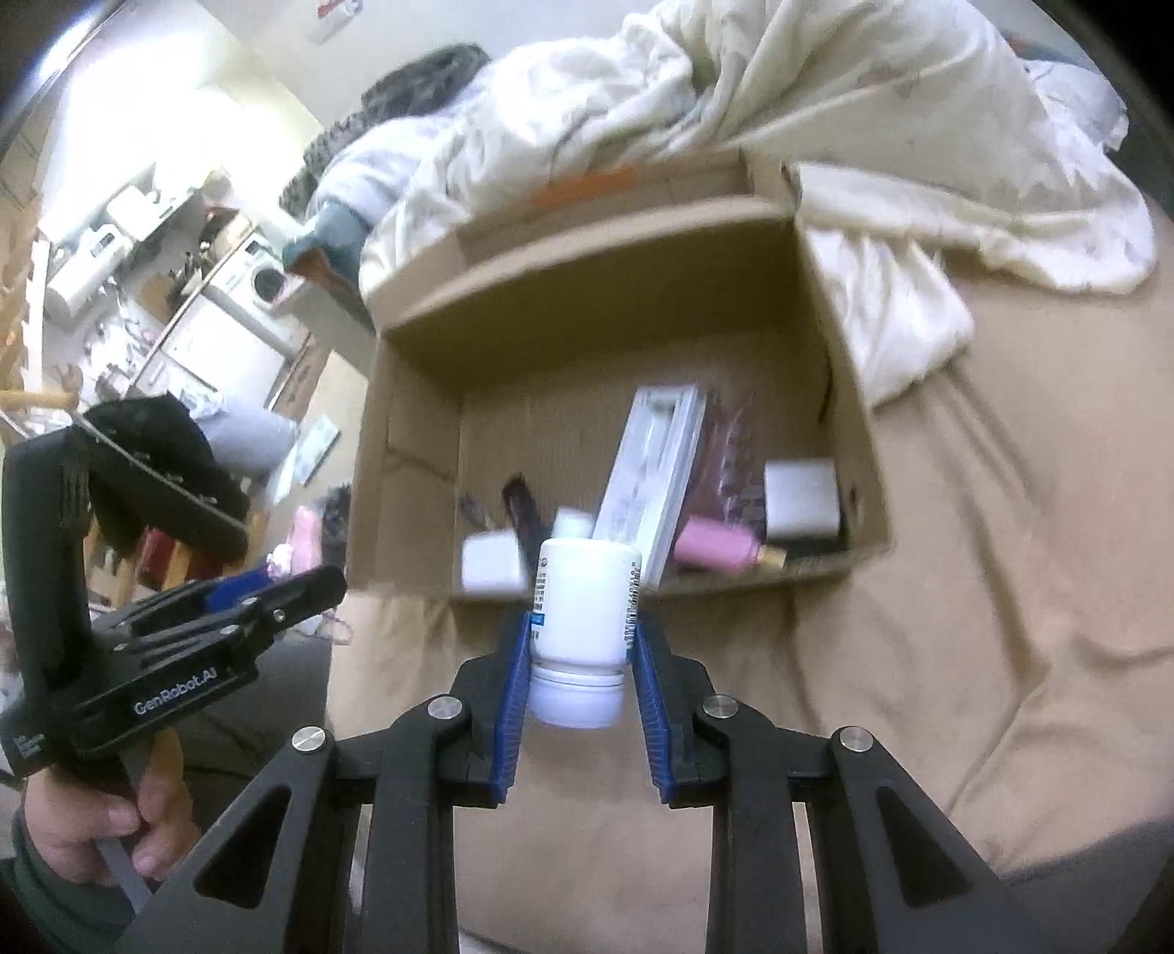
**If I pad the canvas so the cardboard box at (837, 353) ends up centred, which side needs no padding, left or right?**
left

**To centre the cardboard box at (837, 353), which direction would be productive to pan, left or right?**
right

